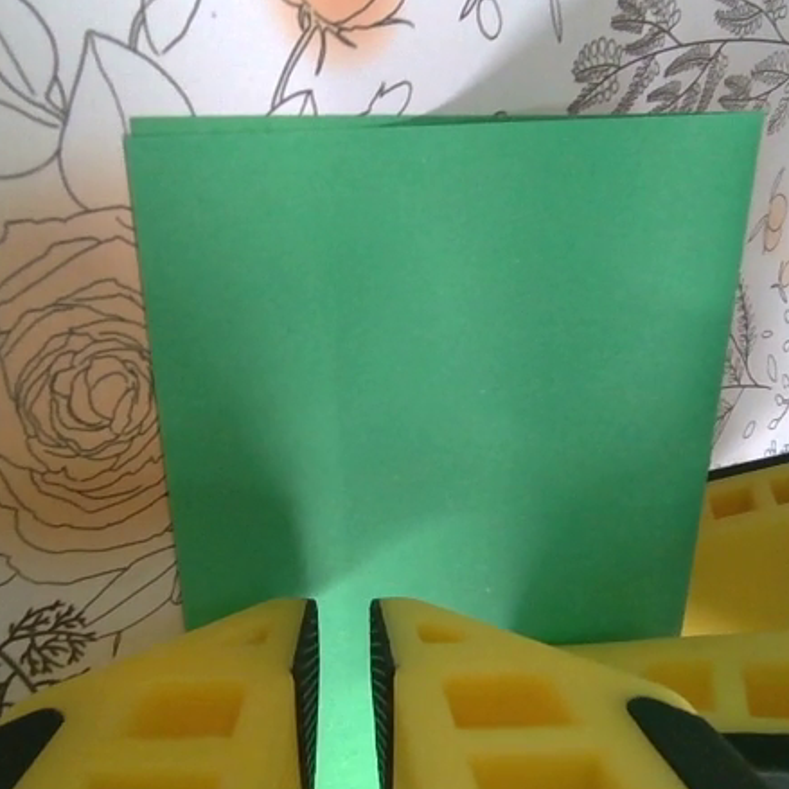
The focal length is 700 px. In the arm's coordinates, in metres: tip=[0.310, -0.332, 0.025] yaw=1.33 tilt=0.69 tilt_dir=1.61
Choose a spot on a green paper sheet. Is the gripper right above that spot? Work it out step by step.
Green paper sheet: at (439, 335)
Where the gripper would land: (323, 611)
Gap right in the picture ≈ 0.016 m
Gap up in the picture ≈ 0.038 m
Picture right, in the arm's axes = (cos(yaw), sin(yaw)) = (cos(1.33), sin(1.33)) = (0.238, 0.971)
Picture up, in the arm's axes = (-sin(yaw), cos(yaw)) = (-0.971, 0.238)
Move = gap right × picture right + gap up × picture up = 0.016 × (0.238, 0.971) + 0.038 × (-0.971, 0.238) = (-0.033, 0.025) m
Target = tip + move = (0.310, -0.332) + (-0.033, 0.025) = (0.277, -0.307) m
Length of the move = √((-0.033)² + 0.025²) = 0.041 m
Lined up (within 0.02 m)? 0.041 ≥ 0.02, so no
